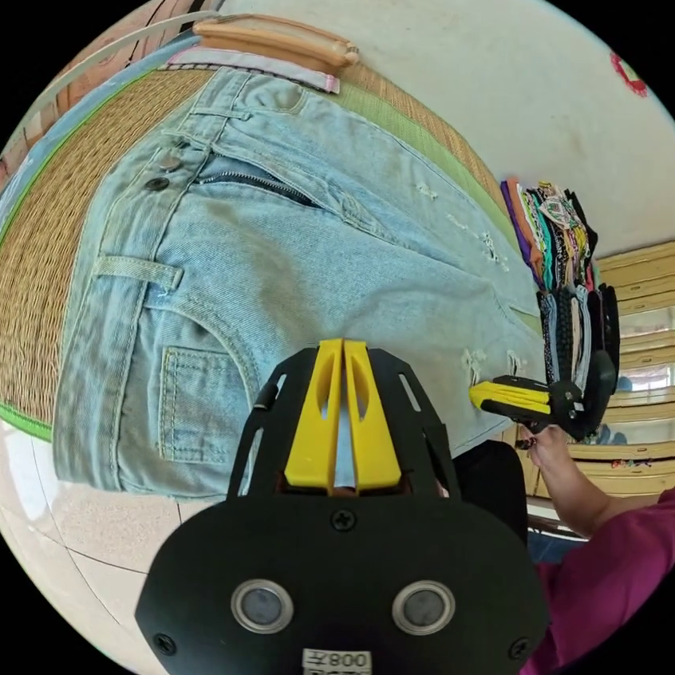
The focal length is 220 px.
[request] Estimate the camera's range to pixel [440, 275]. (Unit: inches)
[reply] It's about 13.6 inches away.
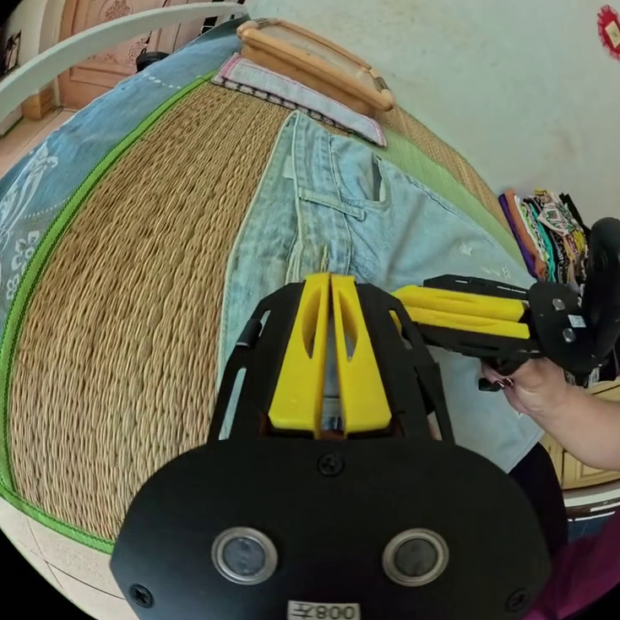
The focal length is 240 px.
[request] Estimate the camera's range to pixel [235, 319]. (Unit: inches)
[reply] It's about 8.6 inches away.
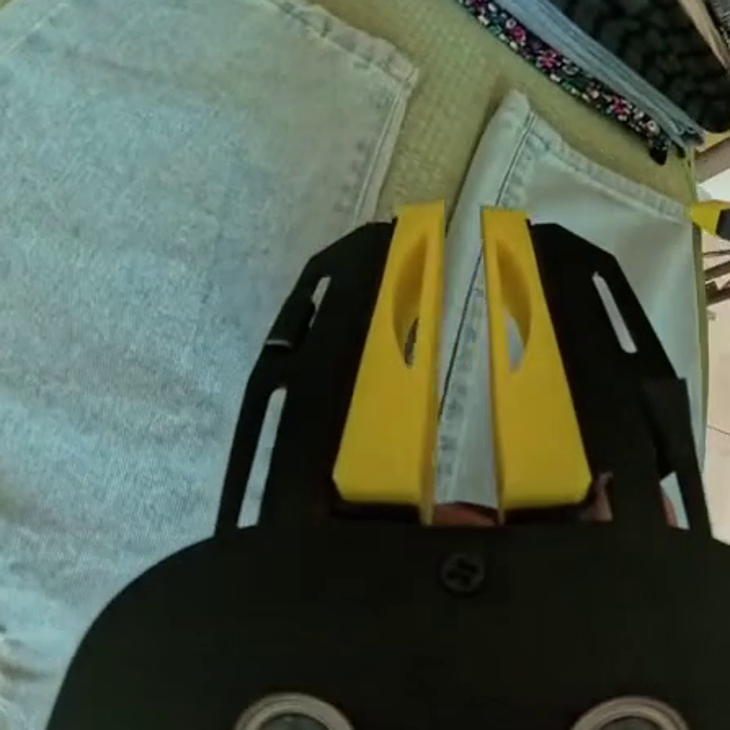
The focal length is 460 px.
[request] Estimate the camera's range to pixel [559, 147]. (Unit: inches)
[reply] It's about 13.9 inches away.
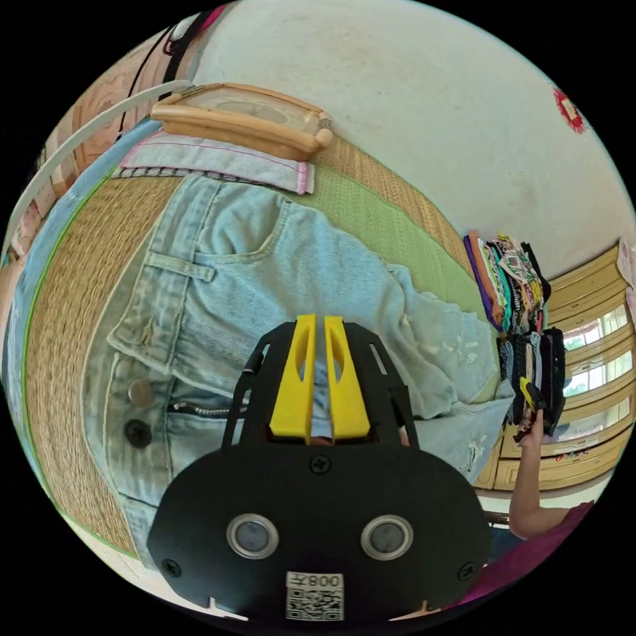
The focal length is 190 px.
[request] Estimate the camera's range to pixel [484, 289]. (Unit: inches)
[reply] It's about 32.7 inches away.
